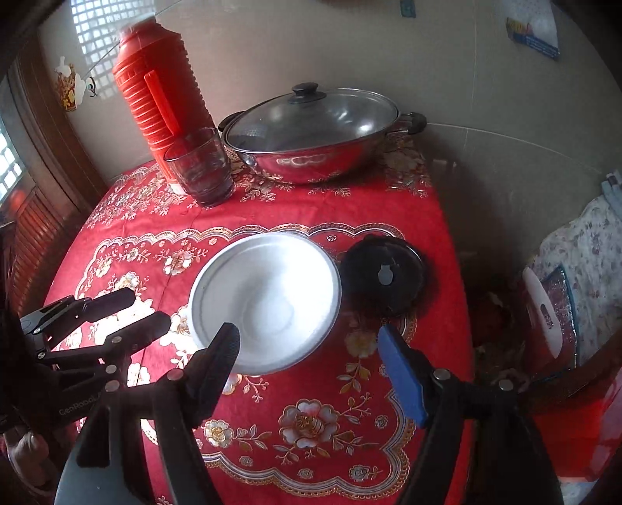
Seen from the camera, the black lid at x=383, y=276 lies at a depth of 0.215 metres.
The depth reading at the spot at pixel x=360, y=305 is 0.204 metres.
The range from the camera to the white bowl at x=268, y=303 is 0.230 metres.
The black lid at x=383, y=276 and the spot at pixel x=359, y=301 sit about 0.034 metres from each other.
